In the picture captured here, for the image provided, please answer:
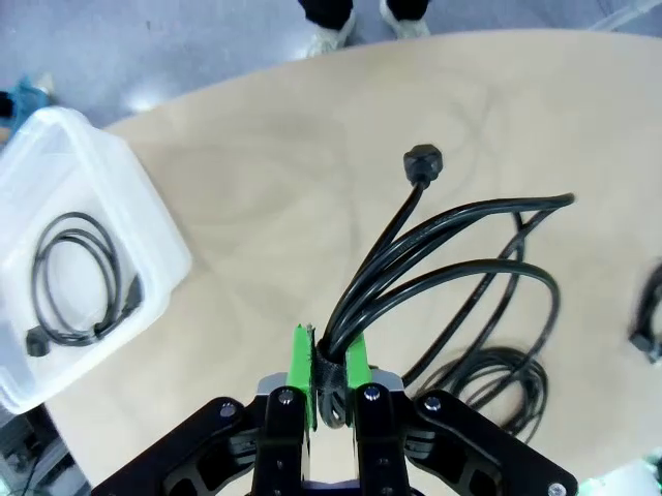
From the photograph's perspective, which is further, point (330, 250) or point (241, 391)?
point (241, 391)

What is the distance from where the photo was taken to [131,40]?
1154mm

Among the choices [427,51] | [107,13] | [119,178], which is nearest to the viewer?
[119,178]

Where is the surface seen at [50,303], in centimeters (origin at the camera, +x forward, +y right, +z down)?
(38.1, -35.6, 6.2)

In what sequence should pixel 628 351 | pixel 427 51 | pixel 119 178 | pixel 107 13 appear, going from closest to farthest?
1. pixel 119 178
2. pixel 427 51
3. pixel 628 351
4. pixel 107 13

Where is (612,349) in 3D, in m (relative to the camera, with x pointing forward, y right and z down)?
(0.350, 0.340, 0.115)

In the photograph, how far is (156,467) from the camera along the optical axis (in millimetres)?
74

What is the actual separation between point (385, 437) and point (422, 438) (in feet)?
0.06

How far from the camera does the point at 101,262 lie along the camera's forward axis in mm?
361

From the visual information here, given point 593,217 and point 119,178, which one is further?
point 593,217

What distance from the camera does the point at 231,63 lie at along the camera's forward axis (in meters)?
1.15

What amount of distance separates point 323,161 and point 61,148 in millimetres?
262

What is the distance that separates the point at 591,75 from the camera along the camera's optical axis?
296 mm

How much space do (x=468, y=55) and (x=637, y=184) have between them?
239mm

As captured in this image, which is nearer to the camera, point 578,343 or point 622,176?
point 622,176

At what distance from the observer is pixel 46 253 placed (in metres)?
0.36

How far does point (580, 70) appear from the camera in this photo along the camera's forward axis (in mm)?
296

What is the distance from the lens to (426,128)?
0.33 metres

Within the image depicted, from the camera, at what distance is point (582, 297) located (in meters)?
0.34

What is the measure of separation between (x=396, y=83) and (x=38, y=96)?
5.442ft

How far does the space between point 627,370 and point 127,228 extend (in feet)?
1.85

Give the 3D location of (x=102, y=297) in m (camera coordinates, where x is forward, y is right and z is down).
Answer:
(0.375, -0.261, 0.049)

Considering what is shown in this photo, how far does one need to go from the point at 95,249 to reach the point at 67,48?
151.9 centimetres
